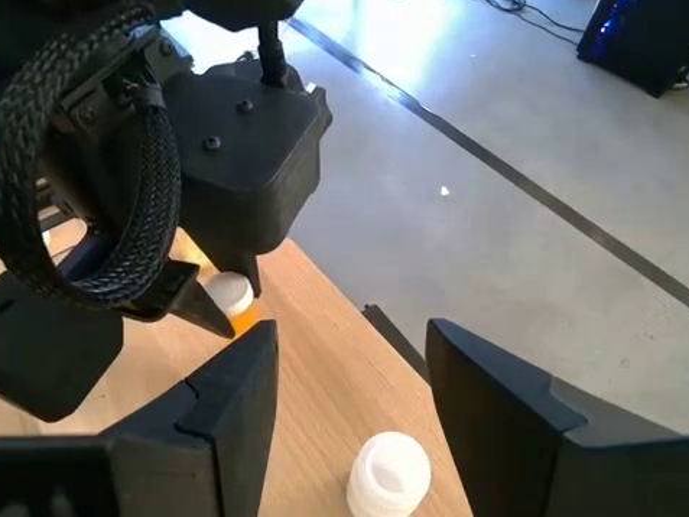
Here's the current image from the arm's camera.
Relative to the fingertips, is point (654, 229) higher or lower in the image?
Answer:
In the image, point (654, 229) appears higher than the fingertips.
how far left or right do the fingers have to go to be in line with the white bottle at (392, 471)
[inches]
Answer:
Just about 1.0 inches to the right.
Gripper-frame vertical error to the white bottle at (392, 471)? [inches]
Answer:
It's 4.6 inches down in the gripper's frame.
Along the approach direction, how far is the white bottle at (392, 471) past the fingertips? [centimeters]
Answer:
7.4 centimeters in the pointing direction.
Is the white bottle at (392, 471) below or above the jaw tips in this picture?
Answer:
The white bottle at (392, 471) appears below the jaw tips in the picture.
